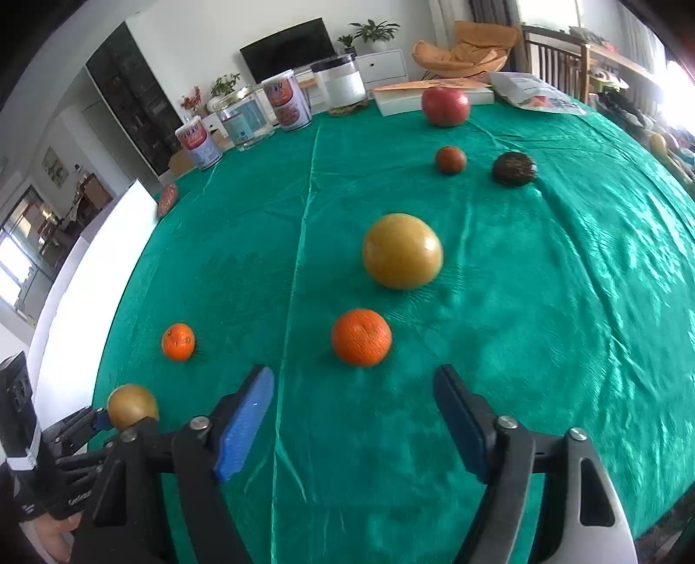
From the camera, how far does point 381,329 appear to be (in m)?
0.149

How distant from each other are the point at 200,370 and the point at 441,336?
0.189 metres

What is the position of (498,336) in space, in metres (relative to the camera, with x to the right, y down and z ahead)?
(0.089, 0.023, 0.146)

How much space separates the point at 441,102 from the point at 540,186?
17.4cm

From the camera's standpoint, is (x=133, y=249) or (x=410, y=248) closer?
(x=410, y=248)

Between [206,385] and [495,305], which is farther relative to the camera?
[206,385]

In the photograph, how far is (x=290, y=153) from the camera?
14.48 inches

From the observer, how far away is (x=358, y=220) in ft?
0.766

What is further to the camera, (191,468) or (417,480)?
(417,480)

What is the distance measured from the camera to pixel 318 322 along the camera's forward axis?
0.187m

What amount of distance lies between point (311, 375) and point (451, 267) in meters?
0.122

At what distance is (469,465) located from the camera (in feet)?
0.224

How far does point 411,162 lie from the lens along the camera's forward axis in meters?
0.265

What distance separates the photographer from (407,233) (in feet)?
0.506

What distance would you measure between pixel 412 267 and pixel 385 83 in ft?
9.031

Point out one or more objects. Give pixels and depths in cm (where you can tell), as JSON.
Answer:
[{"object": "dark rough fruit", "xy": [514, 168], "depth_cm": 19.4}, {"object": "yellow round fruit", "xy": [403, 250], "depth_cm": 15.5}, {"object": "small reddish fruit", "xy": [451, 159], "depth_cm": 22.3}, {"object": "red apple", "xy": [445, 105], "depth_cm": 26.6}, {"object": "bag", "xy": [537, 98]}]

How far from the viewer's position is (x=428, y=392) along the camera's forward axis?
0.142 m

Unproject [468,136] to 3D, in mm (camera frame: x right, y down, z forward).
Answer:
(149, -209, 274)
